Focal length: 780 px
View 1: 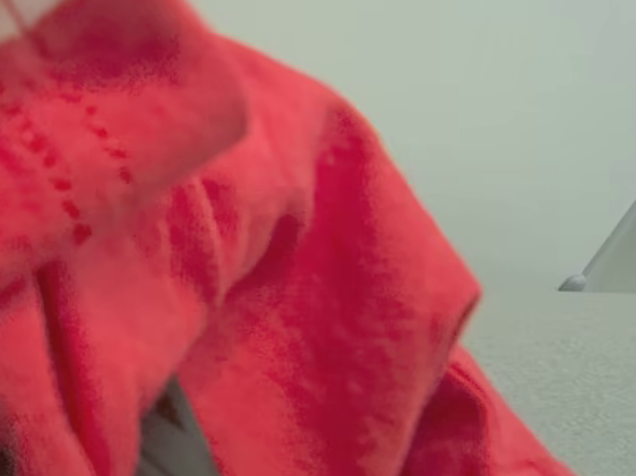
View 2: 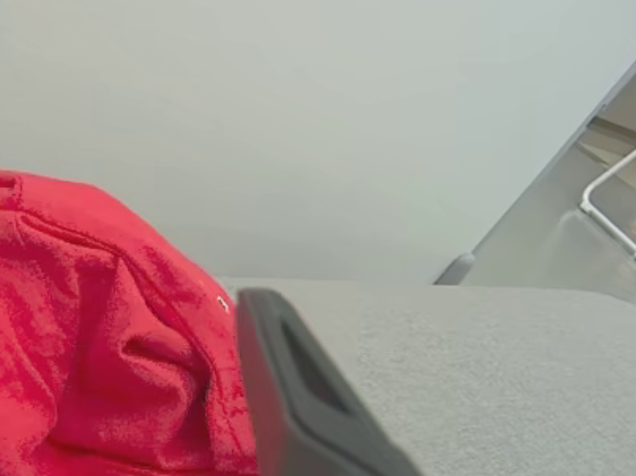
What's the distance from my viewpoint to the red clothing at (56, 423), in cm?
20.2 centimeters
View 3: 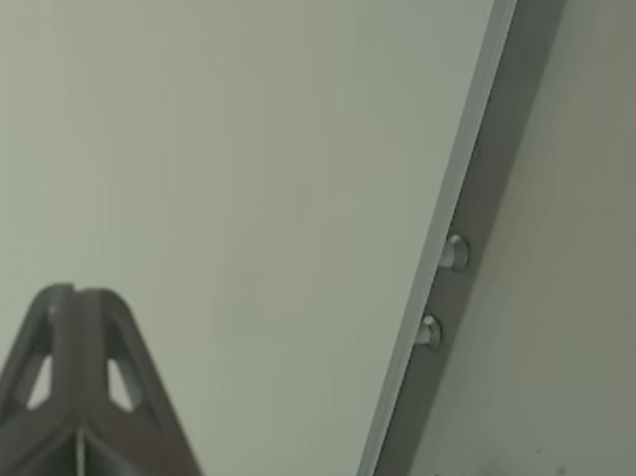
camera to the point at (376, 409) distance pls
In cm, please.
93.1 centimeters
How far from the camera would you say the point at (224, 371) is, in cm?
82.9 centimeters
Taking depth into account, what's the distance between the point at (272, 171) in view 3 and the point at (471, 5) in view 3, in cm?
21.2 centimeters
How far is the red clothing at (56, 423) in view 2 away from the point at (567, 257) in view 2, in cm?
267.0 centimeters
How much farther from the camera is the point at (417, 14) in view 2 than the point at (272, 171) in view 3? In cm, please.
12.4 centimeters
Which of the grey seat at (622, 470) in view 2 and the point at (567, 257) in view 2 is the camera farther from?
the point at (567, 257) in view 2
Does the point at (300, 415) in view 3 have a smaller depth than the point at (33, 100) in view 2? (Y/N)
N
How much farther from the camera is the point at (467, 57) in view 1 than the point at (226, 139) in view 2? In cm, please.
12.2 centimeters
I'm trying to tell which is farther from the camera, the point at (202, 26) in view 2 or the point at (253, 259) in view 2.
the point at (253, 259) in view 2
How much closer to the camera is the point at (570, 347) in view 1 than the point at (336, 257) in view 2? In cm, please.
39.9 centimeters
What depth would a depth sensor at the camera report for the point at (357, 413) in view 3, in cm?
92.3 centimeters
